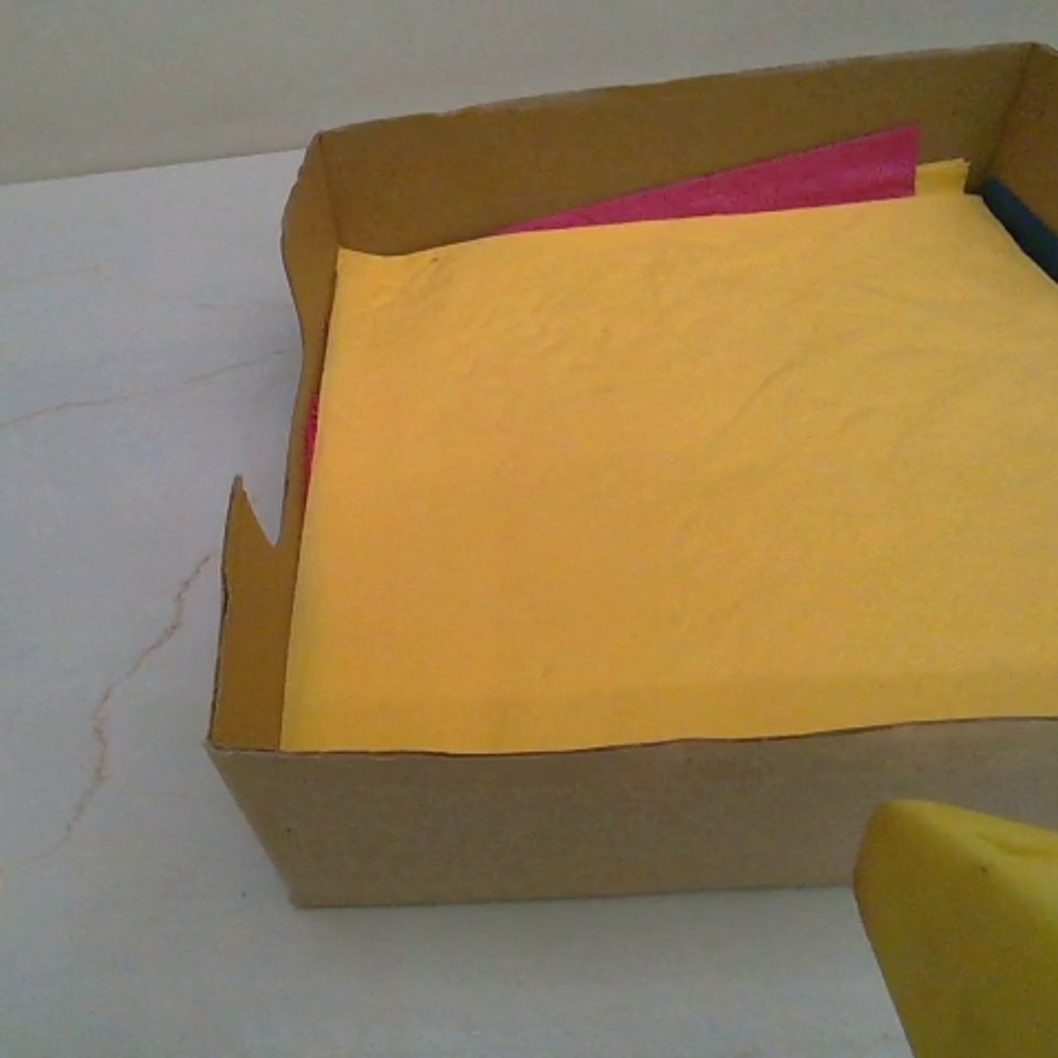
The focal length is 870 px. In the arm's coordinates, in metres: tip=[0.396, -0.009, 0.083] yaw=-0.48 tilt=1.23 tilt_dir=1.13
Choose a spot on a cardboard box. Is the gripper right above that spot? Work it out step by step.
Cardboard box: pixel (358, 827)
Going straight down, the gripper lands at: (462, 1032)
Error right in the picture ~ -0.013 m
Error up in the picture ~ 0.018 m
Picture right, in the arm's axes = (cos(yaw), sin(yaw)) = (cos(-0.48), sin(-0.48)) = (0.887, -0.462)
Picture up, in the arm's axes = (-sin(yaw), cos(yaw)) = (0.462, 0.887)
Move = error right * picture right + error up * picture up = -0.013 * (0.887, -0.462) + 0.018 * (0.462, 0.887) = (-0.003, 0.022) m
New position = tip + move = (0.396, -0.009) + (-0.003, 0.022) = (0.393, 0.013) m
Distance to move = sqrt((-0.003)**2 + 0.022**2) = 0.022 m
Lined up (within 0.02 m)? 0.022 >= 0.02, so no
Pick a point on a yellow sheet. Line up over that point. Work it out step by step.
Yellow sheet: pixel (717, 474)
Going straight down, the gripper lands at: (462, 1032)
Error right in the picture ~ 0.065 m
Error up in the picture ~ 0.111 m
Picture right, in the arm's axes = (cos(yaw), sin(yaw)) = (cos(-0.48), sin(-0.48)) = (0.887, -0.462)
Picture up, in the arm's axes = (-sin(yaw), cos(yaw)) = (0.462, 0.887)
Move = error right * picture right + error up * picture up = 0.065 * (0.887, -0.462) + 0.111 * (0.462, 0.887) = (0.109, 0.068) m
New position = tip + move = (0.396, -0.009) + (0.109, 0.068) = (0.505, 0.059) m
Distance to move = sqrt(0.109**2 + 0.068**2) = 0.128 m
Already lined up (within 0.02 m)? 0.128 >= 0.02, so no
